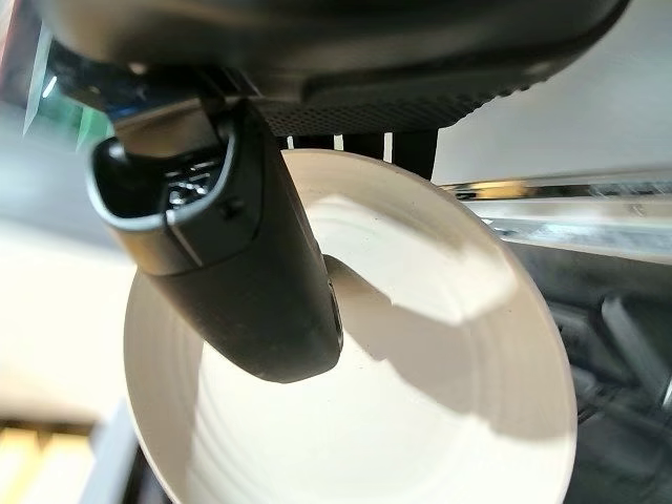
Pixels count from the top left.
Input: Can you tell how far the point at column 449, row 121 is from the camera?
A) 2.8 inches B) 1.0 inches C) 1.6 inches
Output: A)
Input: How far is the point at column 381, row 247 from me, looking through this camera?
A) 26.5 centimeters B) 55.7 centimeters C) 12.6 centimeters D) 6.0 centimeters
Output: C)
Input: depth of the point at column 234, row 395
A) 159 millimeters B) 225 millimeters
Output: A)
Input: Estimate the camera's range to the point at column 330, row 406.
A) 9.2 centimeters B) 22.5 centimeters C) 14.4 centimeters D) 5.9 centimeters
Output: C)
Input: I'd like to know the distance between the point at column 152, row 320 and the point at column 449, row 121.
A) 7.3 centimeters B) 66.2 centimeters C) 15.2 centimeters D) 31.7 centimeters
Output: C)
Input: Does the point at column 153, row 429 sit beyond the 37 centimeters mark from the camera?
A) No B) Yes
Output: A)
